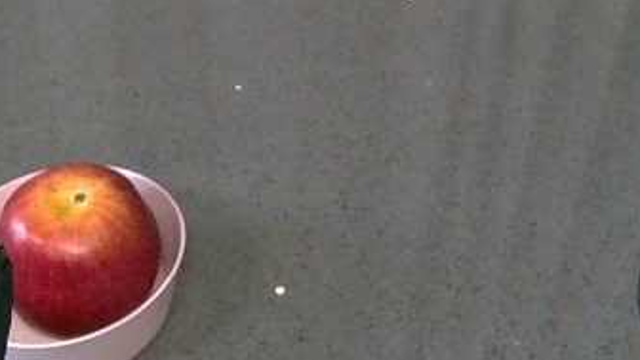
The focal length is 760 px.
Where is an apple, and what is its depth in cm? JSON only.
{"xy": [79, 233], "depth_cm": 33.8}
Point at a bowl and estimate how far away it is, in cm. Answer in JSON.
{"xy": [40, 357], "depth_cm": 33.9}
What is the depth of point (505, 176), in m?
0.478
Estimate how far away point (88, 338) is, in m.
0.337
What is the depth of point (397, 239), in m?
0.432
